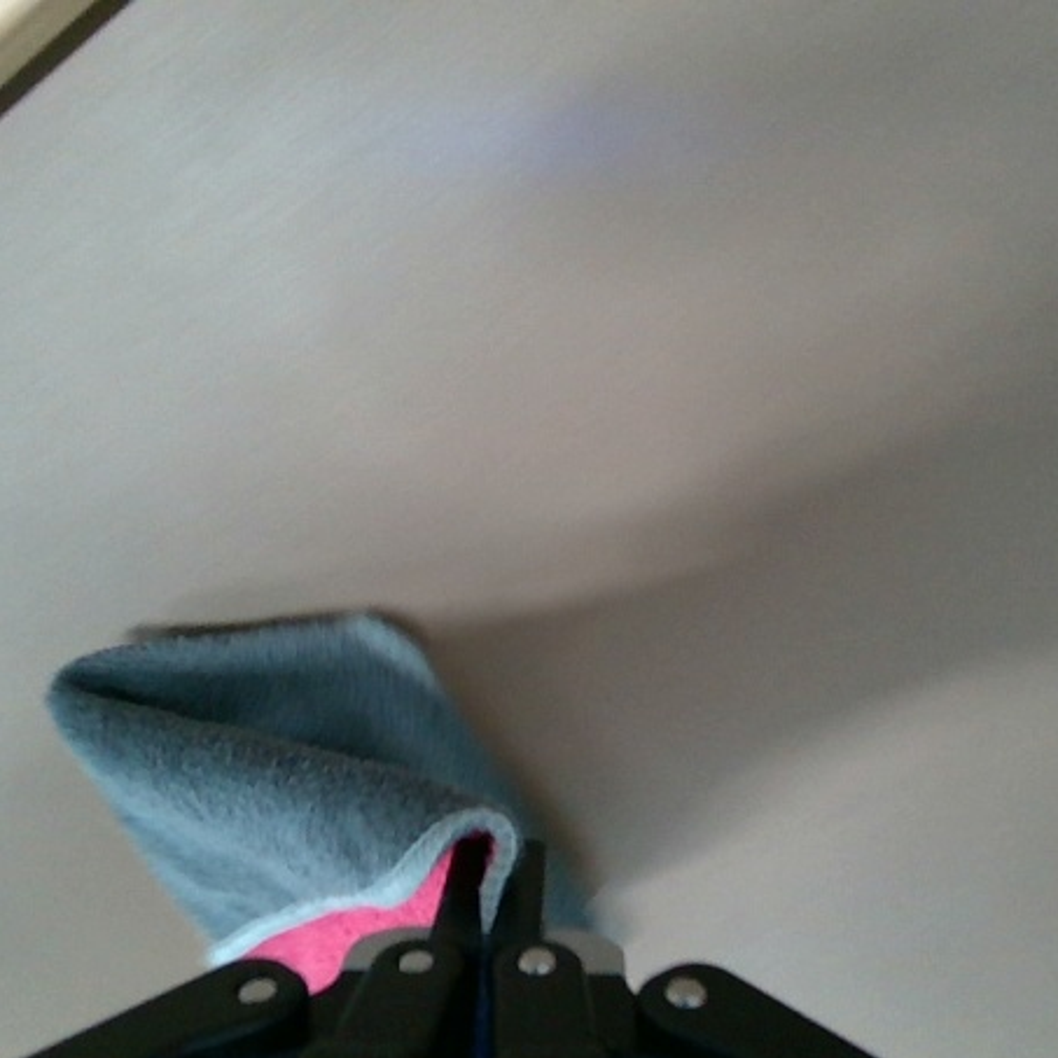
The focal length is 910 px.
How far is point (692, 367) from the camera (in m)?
0.178
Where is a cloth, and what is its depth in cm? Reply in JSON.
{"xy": [290, 769], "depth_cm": 18.4}
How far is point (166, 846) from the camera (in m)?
0.208
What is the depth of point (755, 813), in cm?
22.7
